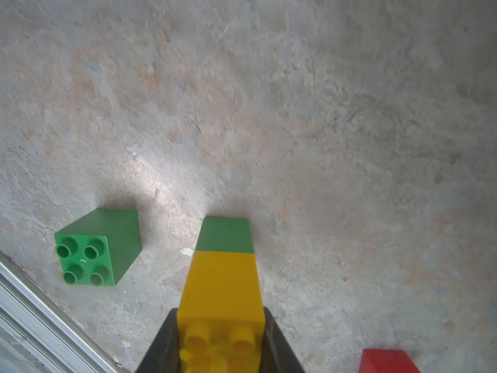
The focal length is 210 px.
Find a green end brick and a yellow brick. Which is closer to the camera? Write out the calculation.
Green end brick: at (99, 242), depth ≈ 11.4 cm
Yellow brick: at (221, 321), depth ≈ 7.5 cm
Depths: 7.5 < 11.4
Closer to the camera: yellow brick
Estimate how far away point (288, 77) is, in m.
0.114
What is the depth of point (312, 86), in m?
0.114
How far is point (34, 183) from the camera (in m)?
0.144
